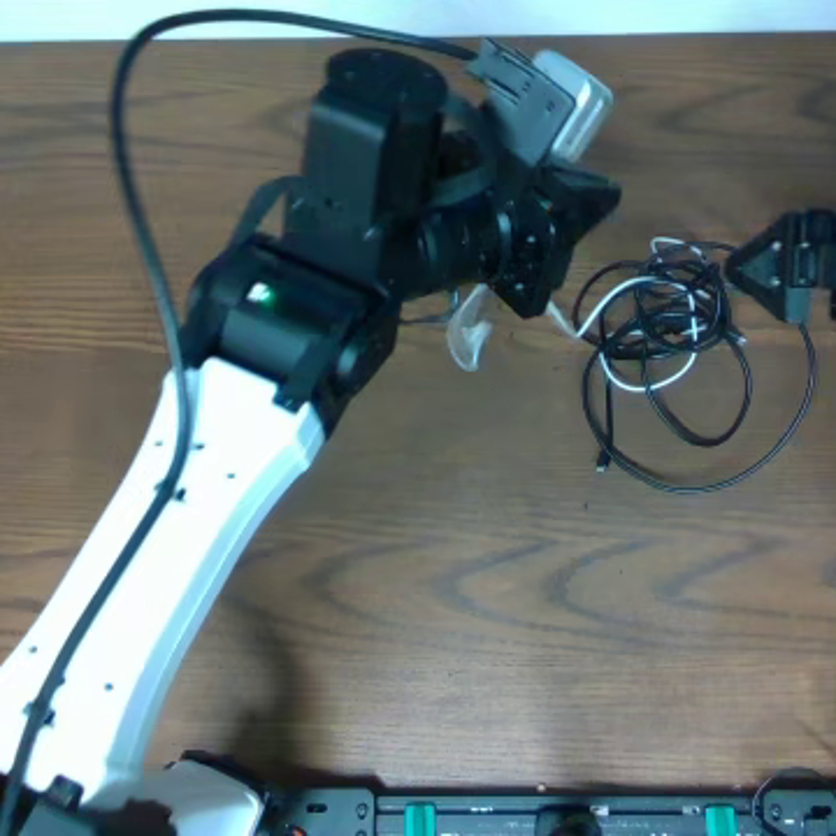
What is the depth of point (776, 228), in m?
0.65
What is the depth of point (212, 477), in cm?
43.7
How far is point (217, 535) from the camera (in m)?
0.44
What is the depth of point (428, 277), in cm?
54.2
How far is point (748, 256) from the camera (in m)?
0.68
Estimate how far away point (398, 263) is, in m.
0.53
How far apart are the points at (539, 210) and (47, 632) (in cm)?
30.9
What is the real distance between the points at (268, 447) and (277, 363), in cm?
3.7
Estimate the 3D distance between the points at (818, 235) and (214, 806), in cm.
48.9
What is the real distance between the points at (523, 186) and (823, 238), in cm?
19.7
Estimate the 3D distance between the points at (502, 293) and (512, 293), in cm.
0.9
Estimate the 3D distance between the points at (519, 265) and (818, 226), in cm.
19.2
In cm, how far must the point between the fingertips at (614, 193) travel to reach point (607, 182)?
1.9
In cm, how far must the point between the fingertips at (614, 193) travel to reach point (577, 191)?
7.2
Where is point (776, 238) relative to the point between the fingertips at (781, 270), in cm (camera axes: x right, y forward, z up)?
-2.5, -7.9, 0.9
